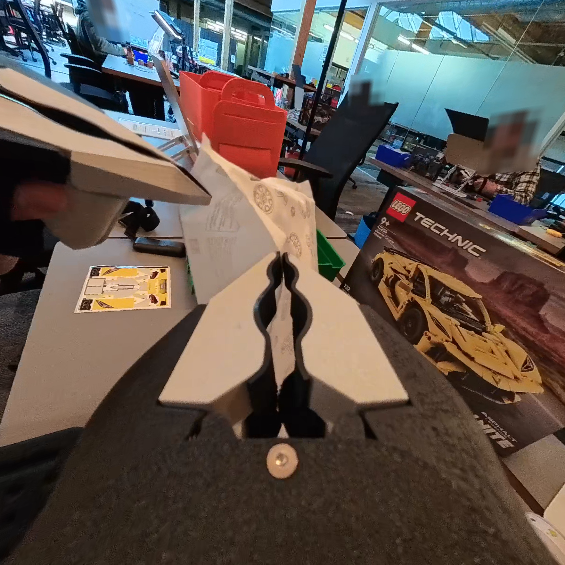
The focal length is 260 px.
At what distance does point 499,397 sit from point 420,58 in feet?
17.81

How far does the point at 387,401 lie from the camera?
63 millimetres

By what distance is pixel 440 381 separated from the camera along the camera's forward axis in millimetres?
68

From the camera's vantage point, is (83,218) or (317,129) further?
(317,129)

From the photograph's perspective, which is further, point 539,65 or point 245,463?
point 539,65

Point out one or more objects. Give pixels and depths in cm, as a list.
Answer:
- sticker sheet [123,289]: 46.1 cm
- bag [245,208]: 14.1 cm

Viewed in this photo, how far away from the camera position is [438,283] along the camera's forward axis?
0.42 meters

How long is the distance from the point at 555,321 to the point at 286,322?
37.4 cm

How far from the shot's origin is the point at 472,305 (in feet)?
1.26

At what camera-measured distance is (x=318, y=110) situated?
2.94m

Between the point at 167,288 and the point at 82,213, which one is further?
the point at 167,288

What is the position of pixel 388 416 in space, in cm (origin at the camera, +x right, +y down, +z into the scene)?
(2.5, 3.2, 6.0)

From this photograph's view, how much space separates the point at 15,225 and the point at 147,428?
0.12 meters

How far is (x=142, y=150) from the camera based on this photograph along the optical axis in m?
0.13

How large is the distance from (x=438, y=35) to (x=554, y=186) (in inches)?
134.10

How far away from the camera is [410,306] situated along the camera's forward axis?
1.505ft

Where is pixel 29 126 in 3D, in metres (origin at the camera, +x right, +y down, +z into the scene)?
(-0.096, -0.059, 0.100)

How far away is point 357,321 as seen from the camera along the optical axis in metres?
0.09
